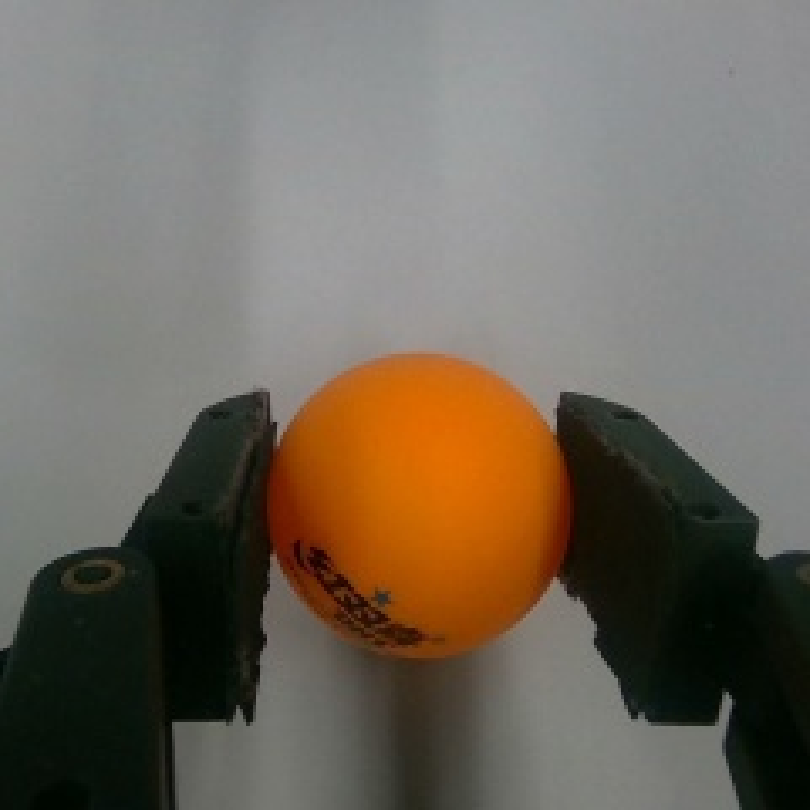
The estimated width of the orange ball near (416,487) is 35 millimetres.
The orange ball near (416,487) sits 75 millimetres from the camera.
